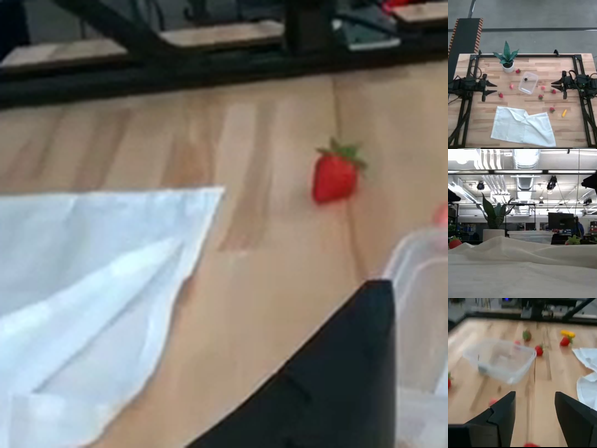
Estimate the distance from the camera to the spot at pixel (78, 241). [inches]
Around 20.5 in
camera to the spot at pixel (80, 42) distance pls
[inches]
Around 33.3 in
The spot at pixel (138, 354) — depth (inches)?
Around 16.1 in
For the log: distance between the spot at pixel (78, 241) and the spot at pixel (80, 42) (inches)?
Around 15.5 in
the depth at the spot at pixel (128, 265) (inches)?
Around 18.2 in
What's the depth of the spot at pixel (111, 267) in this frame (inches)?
Around 18.0 in
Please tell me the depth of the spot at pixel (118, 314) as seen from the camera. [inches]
Around 17.2 in
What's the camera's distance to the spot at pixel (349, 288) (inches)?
Around 16.7 in
